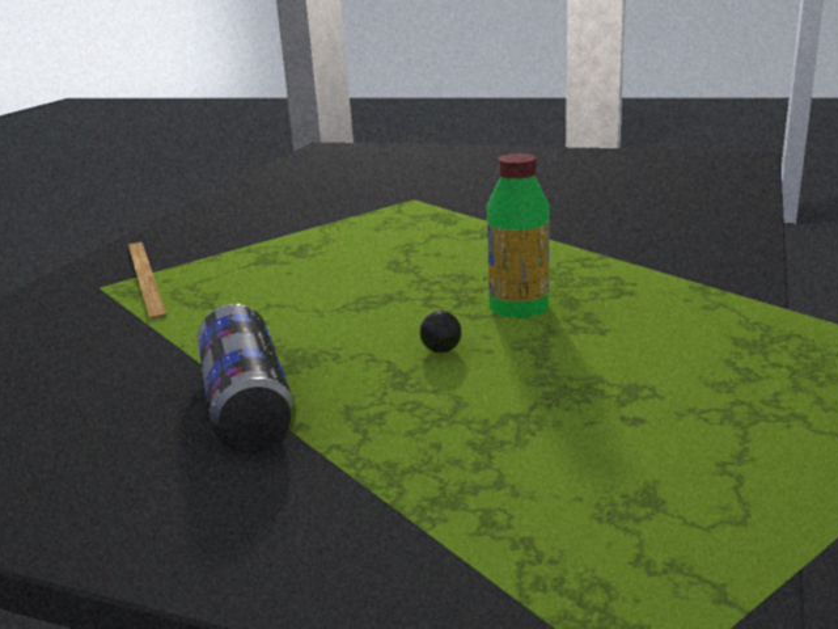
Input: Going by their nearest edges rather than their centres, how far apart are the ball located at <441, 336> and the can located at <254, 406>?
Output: roughly 111 mm
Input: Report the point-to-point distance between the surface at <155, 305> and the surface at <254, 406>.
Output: roughly 289 mm
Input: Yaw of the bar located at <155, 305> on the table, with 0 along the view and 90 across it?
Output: roughly 21 deg
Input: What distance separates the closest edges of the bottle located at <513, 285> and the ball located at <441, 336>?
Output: roughly 63 mm
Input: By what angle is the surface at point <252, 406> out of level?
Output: roughly 90 deg
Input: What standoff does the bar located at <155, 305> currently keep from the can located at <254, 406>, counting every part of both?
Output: roughly 128 mm
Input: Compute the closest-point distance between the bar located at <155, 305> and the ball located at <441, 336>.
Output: roughly 244 mm
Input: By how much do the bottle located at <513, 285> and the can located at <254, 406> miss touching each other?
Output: roughly 191 mm
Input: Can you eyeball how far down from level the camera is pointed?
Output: roughly 24 deg
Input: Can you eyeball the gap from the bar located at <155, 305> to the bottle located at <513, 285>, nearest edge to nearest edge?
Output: roughly 285 mm
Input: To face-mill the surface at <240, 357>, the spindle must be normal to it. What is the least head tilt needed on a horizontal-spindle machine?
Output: roughly 87 deg
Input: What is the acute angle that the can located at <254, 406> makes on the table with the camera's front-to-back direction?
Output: roughly 16 deg
